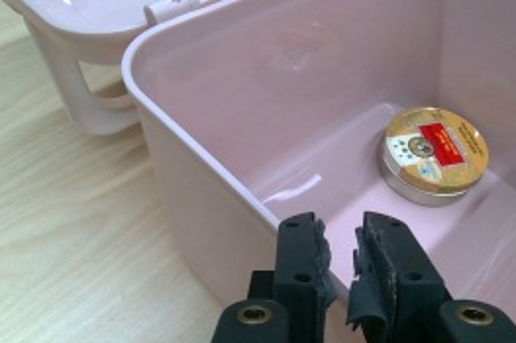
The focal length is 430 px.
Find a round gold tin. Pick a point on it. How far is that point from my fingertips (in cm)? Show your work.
Where the fingertips would meet: at (340, 257), depth ≈ 11.4 cm
Round gold tin: at (434, 149), depth ≈ 28.0 cm
Ahead = object depth - fingertip depth = 28.0 - 11.4 = 16.6 cm
Right of the fingertips ≈ 7.6 cm
Down from the fingertips ≈ -6.0 cm
Total distance = sqrt(ahead^2 + right^2 + down^2) = sqrt(16.6^2 + 7.6^2 + (-6.0)^2) = 19.2 cm
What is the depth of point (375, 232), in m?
0.099
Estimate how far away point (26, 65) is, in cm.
30.8
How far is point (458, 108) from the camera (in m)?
0.300
